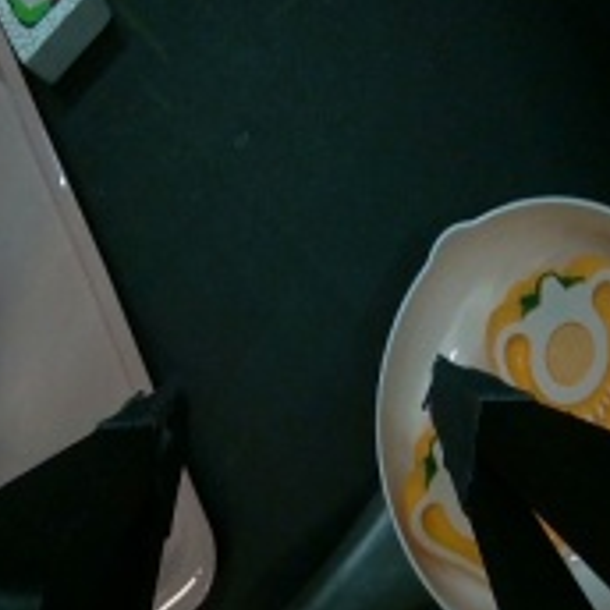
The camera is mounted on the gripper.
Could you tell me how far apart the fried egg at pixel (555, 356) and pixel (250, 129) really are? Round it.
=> approximately 14 cm
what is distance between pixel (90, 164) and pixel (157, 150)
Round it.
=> approximately 3 cm
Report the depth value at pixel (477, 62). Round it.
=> approximately 23 cm
